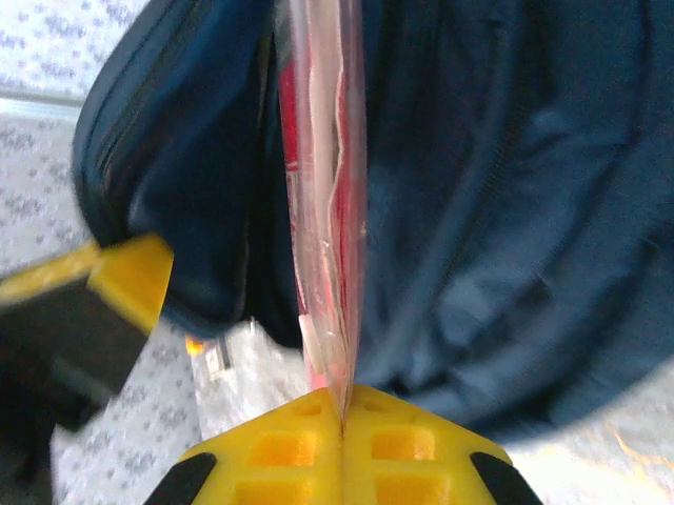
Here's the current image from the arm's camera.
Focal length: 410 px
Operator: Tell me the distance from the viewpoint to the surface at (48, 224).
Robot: 69.0 cm.
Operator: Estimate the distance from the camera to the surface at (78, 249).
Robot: 18.5 cm.
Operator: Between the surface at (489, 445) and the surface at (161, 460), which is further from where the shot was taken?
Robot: The surface at (161, 460).
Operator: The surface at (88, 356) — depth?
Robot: 16.1 cm.
